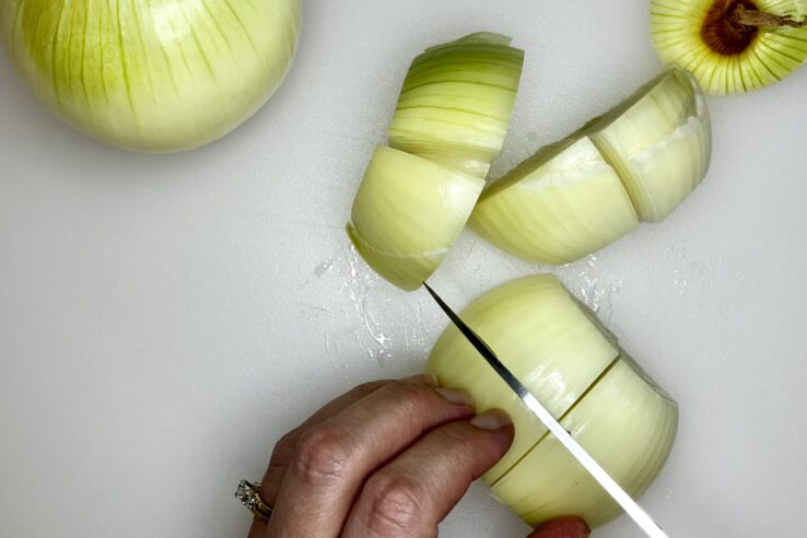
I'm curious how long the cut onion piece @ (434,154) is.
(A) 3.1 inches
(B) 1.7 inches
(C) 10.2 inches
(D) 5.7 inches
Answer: A
